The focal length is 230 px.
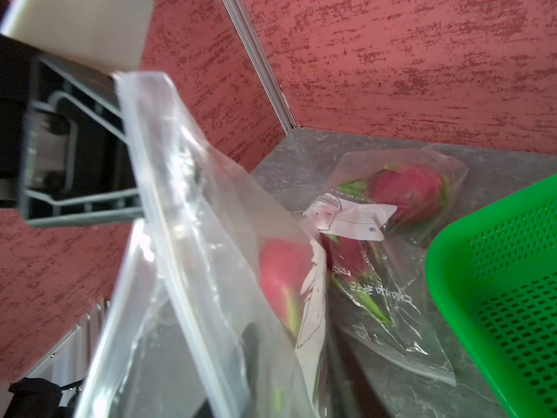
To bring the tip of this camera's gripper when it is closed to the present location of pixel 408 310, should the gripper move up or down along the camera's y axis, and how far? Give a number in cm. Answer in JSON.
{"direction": "down", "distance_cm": 6.2}

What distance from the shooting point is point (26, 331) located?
0.58 m

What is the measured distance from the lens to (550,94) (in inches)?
11.65

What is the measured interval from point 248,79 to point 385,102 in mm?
411

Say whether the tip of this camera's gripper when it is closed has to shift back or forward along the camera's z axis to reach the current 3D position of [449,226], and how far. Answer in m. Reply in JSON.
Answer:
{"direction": "forward", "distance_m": 0.150}

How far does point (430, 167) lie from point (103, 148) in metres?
0.36

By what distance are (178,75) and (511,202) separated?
688 mm

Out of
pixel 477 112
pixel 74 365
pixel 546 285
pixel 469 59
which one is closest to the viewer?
pixel 546 285

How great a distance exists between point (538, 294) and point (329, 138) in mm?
508

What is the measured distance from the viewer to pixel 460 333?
0.623 feet

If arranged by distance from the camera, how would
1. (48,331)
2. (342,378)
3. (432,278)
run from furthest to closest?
(48,331) → (432,278) → (342,378)

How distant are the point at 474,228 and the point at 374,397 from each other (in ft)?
0.84

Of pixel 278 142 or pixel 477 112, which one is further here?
pixel 278 142

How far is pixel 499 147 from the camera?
392 mm

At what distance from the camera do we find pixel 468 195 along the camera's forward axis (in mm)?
358

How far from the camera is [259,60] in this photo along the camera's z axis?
685 millimetres

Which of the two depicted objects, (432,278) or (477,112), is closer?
(432,278)

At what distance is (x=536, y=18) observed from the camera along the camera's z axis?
261 millimetres

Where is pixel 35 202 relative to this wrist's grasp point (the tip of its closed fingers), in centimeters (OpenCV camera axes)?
(-10.5, -5.2, 0.6)

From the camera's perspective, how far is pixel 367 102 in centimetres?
53.3

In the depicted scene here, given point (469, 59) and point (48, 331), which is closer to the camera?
point (469, 59)

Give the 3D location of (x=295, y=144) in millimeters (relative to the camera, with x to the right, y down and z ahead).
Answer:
(53, -185, 713)

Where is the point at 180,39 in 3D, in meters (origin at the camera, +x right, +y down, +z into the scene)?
(-0.235, -0.385, 0.577)

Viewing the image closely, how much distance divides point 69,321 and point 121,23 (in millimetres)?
759

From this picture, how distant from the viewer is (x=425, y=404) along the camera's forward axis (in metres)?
0.24

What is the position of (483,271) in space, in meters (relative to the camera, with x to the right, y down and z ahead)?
(0.243, 0.069, 0.263)

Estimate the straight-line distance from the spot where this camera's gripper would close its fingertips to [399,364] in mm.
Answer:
257
